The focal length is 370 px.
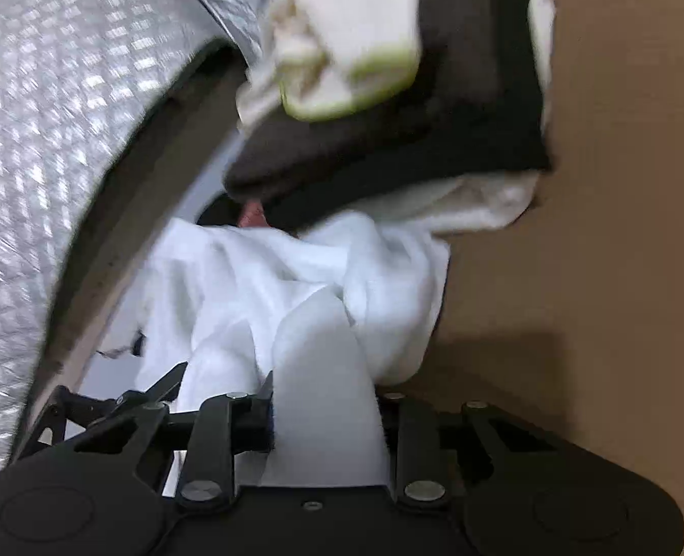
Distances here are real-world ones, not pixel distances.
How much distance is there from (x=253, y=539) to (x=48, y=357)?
863 mm

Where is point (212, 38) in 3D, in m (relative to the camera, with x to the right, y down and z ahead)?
(-0.242, -0.478, 0.617)

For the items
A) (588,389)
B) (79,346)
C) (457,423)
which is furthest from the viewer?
(79,346)

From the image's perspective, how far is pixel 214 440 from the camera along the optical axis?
72mm

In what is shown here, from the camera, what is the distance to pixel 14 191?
51.0 centimetres

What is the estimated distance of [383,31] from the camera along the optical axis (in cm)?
14.8

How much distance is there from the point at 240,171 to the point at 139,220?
56.8cm

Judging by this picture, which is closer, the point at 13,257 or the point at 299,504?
the point at 299,504

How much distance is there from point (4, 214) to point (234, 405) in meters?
0.752

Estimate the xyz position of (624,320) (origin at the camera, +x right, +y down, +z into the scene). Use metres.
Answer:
(0.115, 0.014, 0.123)

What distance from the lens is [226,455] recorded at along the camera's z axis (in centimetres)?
6.7

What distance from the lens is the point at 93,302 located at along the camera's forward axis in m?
0.688

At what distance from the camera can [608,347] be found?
0.123 meters

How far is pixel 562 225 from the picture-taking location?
0.176 meters

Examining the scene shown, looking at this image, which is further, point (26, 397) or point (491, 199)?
point (26, 397)

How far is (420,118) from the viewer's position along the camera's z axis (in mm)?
172

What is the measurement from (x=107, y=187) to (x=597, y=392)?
29.00 inches

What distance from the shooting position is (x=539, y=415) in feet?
0.435

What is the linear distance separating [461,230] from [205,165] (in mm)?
708

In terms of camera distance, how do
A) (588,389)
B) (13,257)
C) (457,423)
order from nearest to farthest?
(457,423) < (588,389) < (13,257)

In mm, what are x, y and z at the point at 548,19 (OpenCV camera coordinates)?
(190, -236, 249)

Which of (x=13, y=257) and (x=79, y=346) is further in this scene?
(x=79, y=346)

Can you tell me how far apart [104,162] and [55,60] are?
28.1 cm
